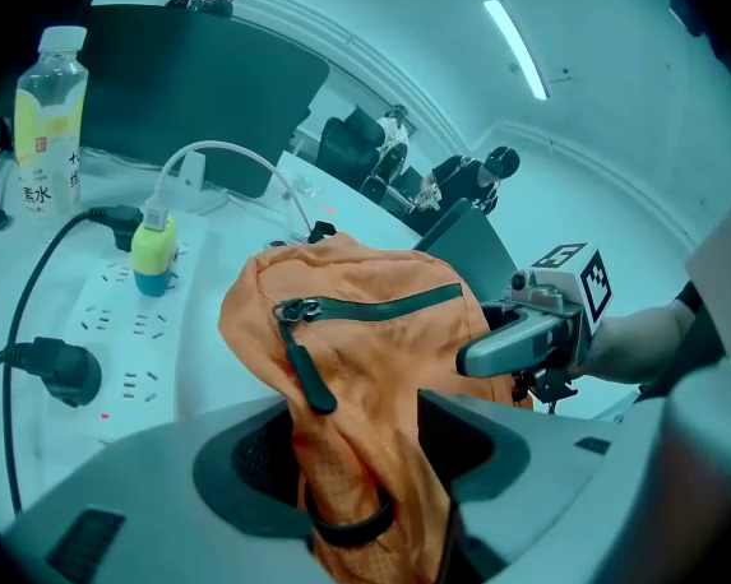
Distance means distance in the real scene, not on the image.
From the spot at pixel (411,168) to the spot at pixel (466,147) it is 92.3 centimetres.
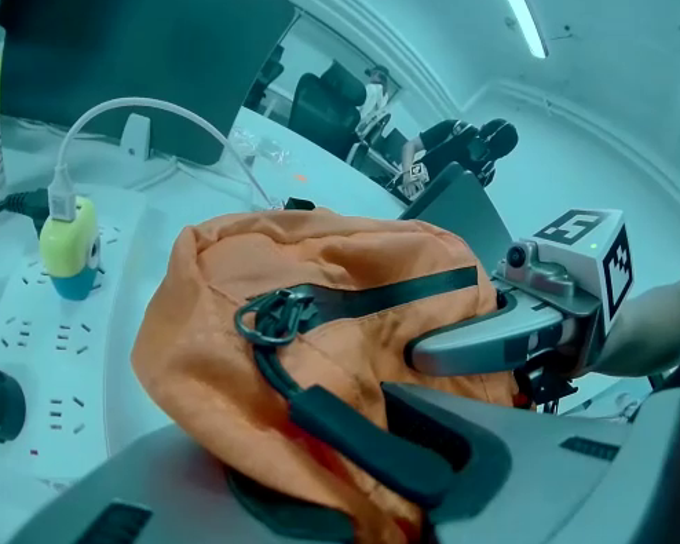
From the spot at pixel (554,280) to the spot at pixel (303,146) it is 78.0 centimetres.
